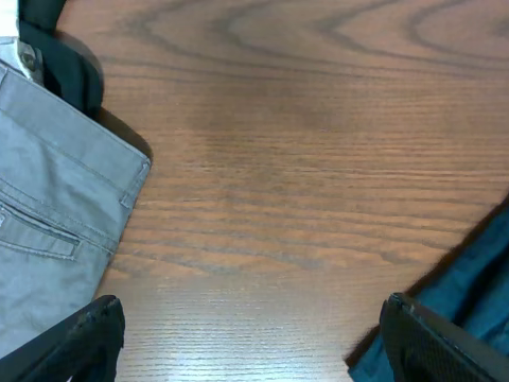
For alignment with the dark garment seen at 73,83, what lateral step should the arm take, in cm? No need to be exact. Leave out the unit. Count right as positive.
-16
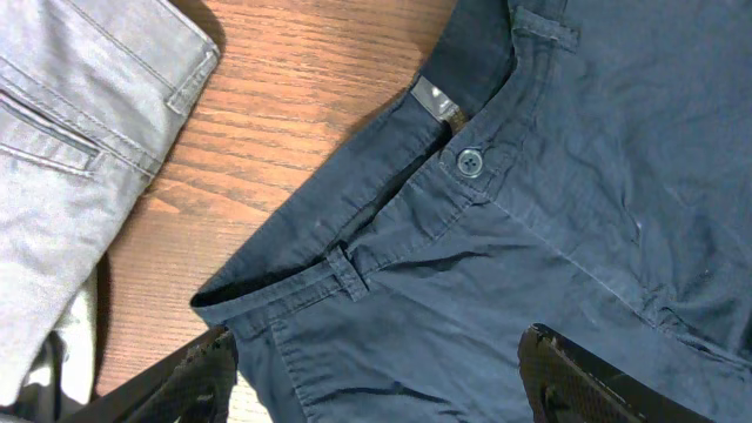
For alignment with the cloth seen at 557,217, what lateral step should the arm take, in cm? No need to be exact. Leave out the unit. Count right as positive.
12
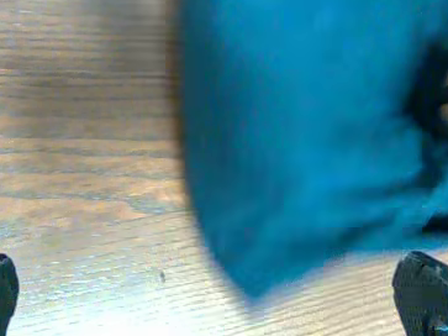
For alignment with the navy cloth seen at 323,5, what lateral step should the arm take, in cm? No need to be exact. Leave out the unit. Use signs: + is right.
9
